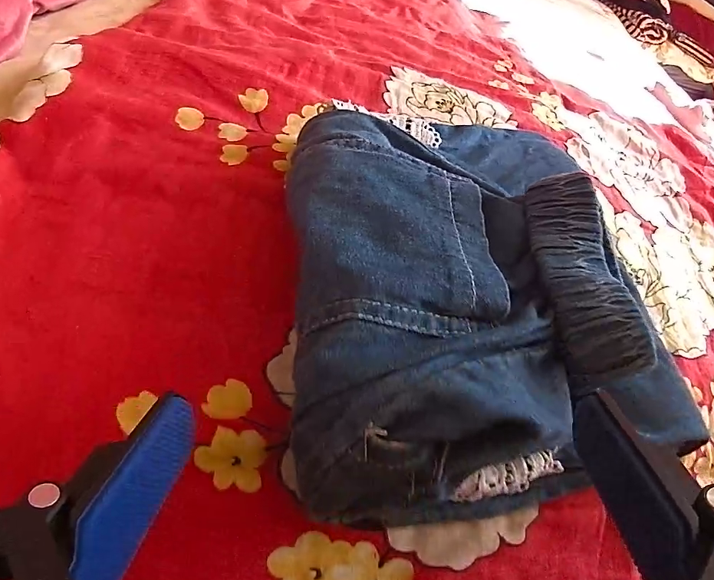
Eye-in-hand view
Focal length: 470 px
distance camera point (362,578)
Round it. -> 14 cm.
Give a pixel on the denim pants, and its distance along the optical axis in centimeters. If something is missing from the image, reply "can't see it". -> (428,318), 14 cm
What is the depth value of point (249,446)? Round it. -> 15 cm.
